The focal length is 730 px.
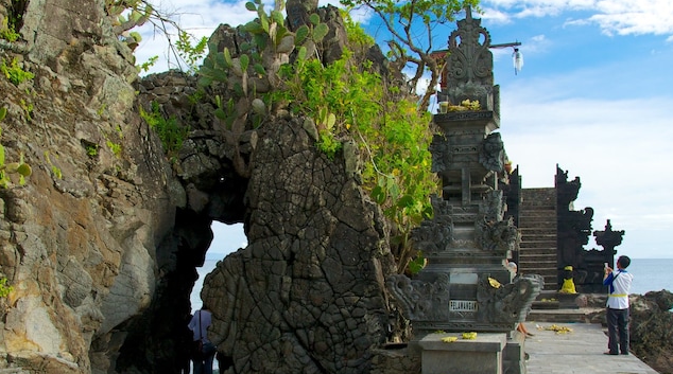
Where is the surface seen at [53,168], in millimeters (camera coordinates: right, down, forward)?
(-3460, -222, 8810)

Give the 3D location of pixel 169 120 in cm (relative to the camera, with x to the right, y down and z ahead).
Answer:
(-283, -113, 1232)

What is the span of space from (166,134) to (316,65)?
2.76 meters

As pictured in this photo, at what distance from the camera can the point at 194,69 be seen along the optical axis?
13.2 meters

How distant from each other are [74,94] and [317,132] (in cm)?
362

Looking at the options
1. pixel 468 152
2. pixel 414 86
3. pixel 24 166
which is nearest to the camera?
pixel 24 166

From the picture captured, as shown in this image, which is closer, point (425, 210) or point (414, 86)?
point (425, 210)

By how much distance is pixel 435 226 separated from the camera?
9144mm

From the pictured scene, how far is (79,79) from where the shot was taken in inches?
391

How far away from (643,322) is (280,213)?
11.6 m

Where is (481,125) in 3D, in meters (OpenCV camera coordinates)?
(1.93, -0.82, 9.88)

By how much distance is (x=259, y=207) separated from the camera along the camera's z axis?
443 inches

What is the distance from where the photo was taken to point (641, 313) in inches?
730

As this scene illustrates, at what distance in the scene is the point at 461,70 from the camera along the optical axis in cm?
1030

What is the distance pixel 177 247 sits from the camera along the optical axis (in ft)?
40.9

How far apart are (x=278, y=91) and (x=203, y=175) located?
6.16ft

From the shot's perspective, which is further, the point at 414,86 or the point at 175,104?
the point at 414,86

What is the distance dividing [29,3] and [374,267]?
5.90m

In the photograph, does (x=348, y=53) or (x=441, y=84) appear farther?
(x=441, y=84)

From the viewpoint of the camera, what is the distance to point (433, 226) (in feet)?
30.1

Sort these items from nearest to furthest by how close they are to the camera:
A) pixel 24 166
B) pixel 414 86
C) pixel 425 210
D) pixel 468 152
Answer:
1. pixel 24 166
2. pixel 468 152
3. pixel 425 210
4. pixel 414 86

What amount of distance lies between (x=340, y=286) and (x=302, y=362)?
1.25 m

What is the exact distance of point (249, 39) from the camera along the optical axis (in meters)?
13.6
